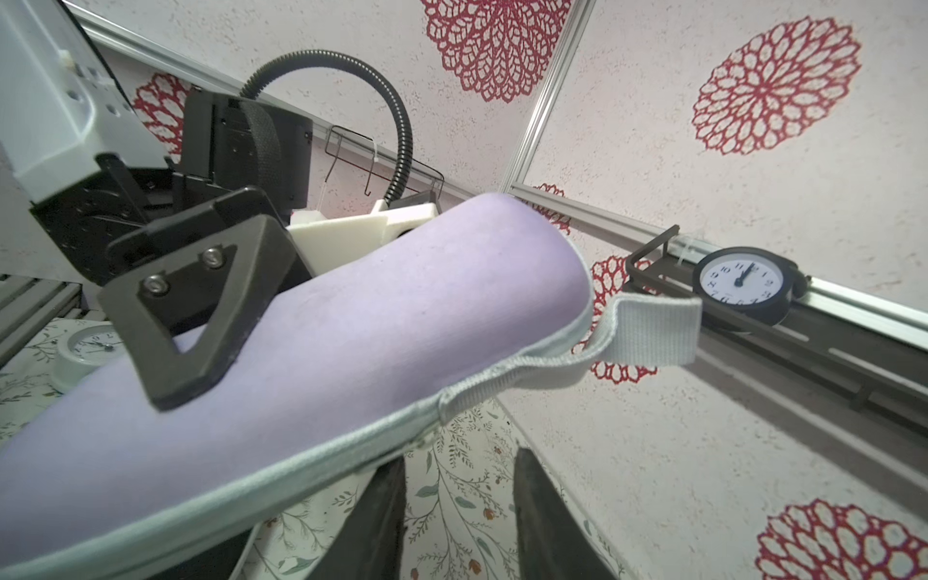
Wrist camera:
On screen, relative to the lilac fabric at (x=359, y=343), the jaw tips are lower.
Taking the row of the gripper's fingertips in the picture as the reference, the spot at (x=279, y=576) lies below it.
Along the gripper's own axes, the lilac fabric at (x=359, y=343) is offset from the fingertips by 2.7 centimeters left, 3.7 centimeters up and 0.7 centimeters forward.
